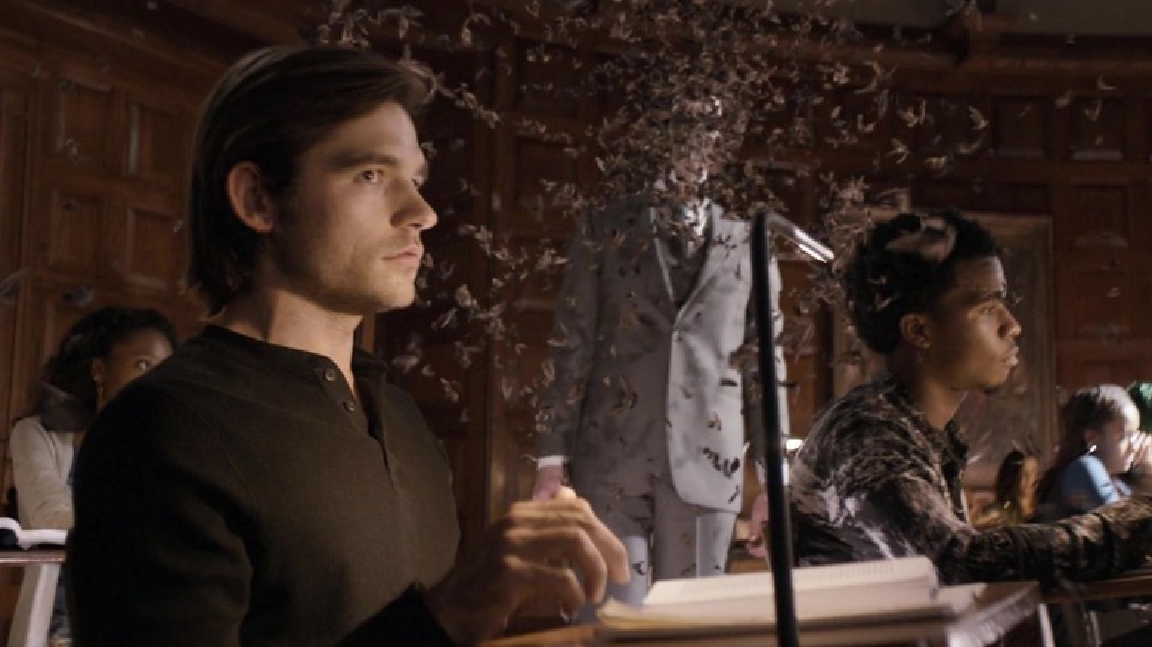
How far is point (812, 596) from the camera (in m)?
1.051
